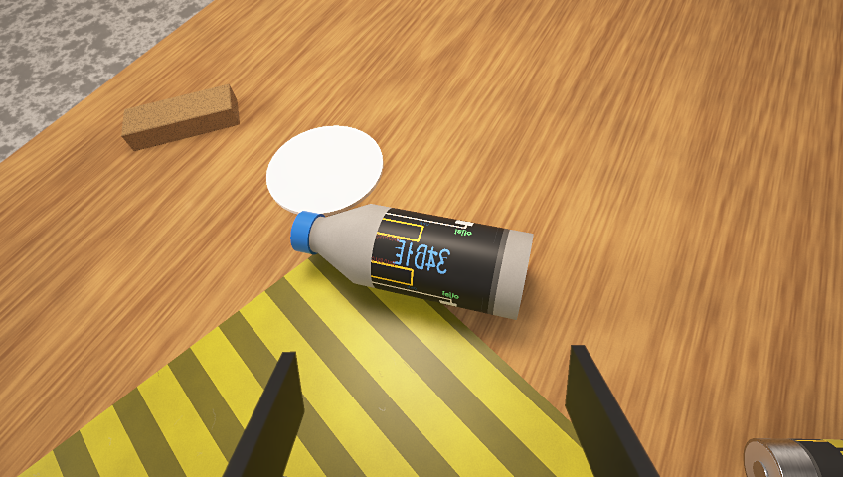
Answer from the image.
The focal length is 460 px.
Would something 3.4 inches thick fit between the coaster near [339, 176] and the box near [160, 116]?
no
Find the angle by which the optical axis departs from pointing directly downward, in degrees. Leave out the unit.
34
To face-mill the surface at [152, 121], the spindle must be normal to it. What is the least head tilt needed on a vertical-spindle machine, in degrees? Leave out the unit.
1
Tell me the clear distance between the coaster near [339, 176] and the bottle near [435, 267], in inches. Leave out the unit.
1.1
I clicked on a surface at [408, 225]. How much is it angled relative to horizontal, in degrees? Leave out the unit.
8
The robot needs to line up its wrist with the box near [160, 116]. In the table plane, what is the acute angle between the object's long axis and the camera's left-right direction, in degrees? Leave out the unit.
17
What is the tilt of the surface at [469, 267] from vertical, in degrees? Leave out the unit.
57
